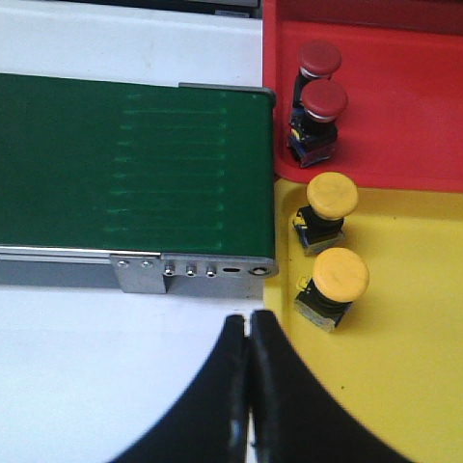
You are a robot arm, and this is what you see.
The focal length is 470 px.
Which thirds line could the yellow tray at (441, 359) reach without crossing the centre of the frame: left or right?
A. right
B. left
A
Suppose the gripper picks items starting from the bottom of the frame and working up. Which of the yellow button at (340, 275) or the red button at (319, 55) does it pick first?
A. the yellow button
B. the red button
A
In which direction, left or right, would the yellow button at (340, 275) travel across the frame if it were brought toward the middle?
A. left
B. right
A
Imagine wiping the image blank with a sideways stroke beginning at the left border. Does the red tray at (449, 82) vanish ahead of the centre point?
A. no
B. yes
A
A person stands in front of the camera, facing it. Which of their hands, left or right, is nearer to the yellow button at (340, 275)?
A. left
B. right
A
